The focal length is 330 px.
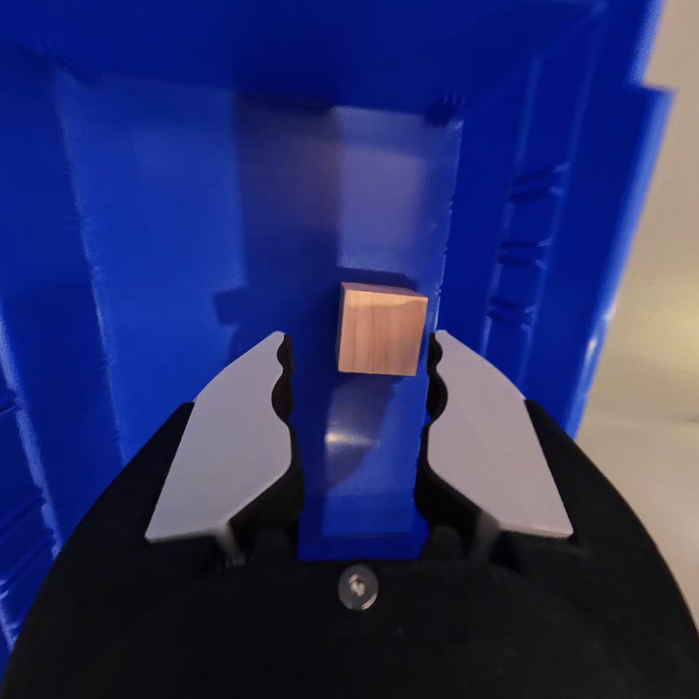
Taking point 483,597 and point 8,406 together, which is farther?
point 8,406

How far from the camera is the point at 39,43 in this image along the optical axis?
0.13 meters

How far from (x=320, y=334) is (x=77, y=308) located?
0.383ft

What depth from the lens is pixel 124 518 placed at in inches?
2.55

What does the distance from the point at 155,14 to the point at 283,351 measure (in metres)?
0.12

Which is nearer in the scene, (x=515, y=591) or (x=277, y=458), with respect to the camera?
(x=515, y=591)

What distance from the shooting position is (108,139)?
0.16 metres

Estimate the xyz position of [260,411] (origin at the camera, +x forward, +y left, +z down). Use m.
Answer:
(0.090, 0.023, 0.017)

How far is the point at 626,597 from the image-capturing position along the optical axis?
50 mm

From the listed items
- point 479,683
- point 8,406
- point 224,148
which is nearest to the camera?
point 479,683

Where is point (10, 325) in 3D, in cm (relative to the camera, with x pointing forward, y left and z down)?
(13.4, 12.9, -0.9)

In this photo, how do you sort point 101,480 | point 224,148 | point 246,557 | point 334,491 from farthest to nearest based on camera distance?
point 334,491 > point 101,480 > point 224,148 > point 246,557

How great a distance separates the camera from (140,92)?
153 millimetres

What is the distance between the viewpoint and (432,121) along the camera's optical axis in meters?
0.16

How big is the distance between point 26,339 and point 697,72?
1.130 ft

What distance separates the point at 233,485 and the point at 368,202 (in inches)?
5.92

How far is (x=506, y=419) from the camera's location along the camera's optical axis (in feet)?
0.28

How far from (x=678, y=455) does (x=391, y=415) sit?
0.23 m

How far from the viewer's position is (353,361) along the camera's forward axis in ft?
0.51

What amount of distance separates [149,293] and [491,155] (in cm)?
17.7

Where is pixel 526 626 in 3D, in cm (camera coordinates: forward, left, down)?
(4.5, -2.5, 3.8)

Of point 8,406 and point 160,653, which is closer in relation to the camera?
point 160,653

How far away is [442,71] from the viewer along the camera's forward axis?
12.9 cm
